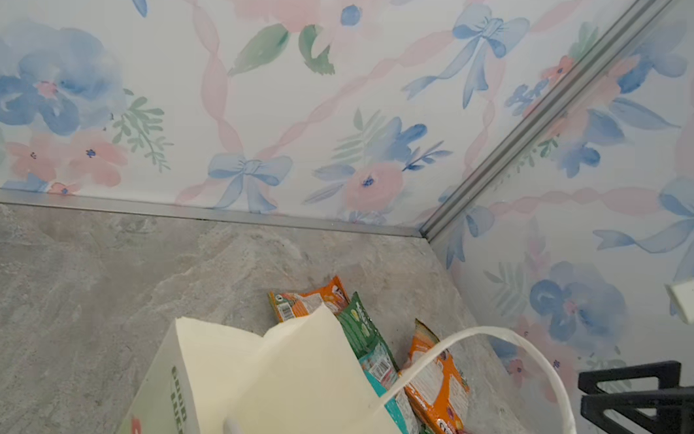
**Question:** Tell me the distance from the viewpoint to the surface at [215, 24]. [inches]
**Answer:** About 19.6 in.

**Question:** Which of the surface at [334, 119] and the surface at [522, 234] is at the greater distance from the camera?
**Answer:** The surface at [522, 234].

**Question:** How far is the surface at [477, 433] from where the picture was taken, in inches?
**Answer:** About 28.1 in.

**Question:** For this image, determine the depth of the surface at [580, 120]. [inches]
**Answer:** About 34.4 in.

**Question:** Need depth of the surface at [364, 157] from the camera. [inches]
**Answer:** About 31.2 in.

**Question:** Between the surface at [477, 433] and the surface at [274, 33], how far is it, in inches?
**Answer:** About 24.4 in.

